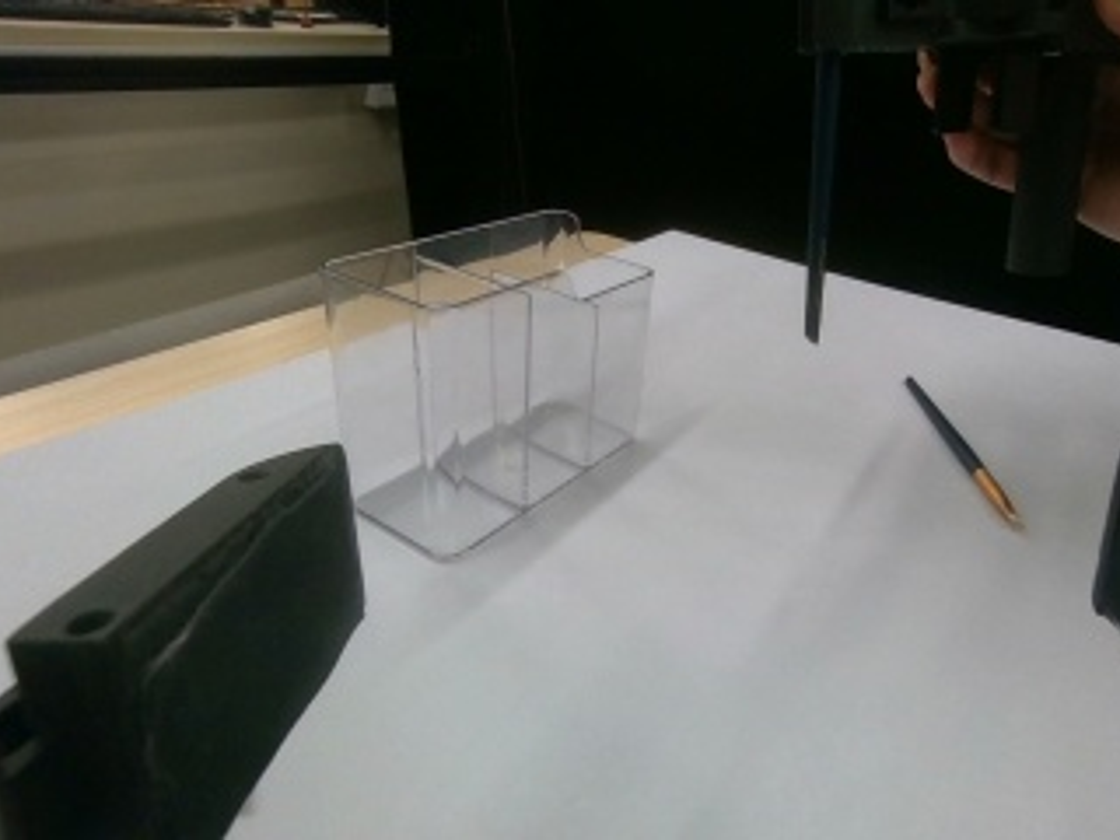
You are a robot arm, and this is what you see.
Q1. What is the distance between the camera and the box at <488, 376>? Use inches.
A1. 10.3

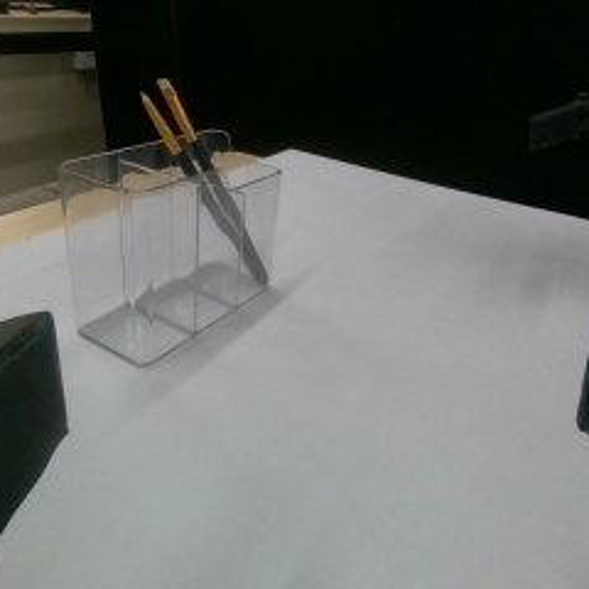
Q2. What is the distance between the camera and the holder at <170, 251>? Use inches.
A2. 10.8

